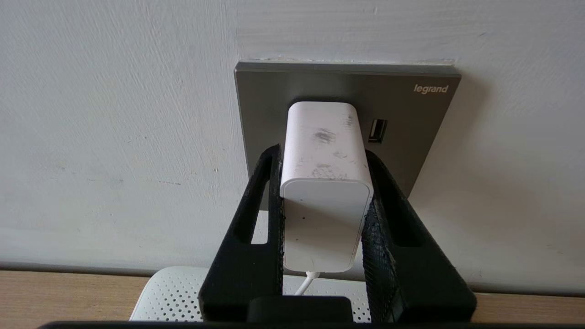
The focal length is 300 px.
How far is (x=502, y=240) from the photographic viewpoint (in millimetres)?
197

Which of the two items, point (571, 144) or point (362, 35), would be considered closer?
point (362, 35)

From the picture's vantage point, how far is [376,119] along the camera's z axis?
0.124 m

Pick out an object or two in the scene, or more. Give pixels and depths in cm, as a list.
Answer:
- adapter (325,183): 9.3 cm

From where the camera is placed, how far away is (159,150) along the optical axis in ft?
0.509

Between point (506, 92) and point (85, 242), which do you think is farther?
point (85, 242)

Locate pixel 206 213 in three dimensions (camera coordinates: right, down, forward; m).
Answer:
(-0.056, 0.028, 0.192)

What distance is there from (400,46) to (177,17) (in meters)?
0.083

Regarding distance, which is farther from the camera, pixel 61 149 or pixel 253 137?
pixel 61 149

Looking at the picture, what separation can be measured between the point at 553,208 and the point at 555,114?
0.075m

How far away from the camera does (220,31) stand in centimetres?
11.0

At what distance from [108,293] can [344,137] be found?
0.239 metres

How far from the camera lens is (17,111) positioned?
0.466ft

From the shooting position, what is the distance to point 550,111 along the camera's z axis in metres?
0.127

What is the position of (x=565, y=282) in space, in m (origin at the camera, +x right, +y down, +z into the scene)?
(0.214, 0.089, 0.233)

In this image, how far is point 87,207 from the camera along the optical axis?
195 millimetres

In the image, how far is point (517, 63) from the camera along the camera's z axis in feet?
0.371

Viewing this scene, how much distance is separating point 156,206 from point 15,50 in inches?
4.08
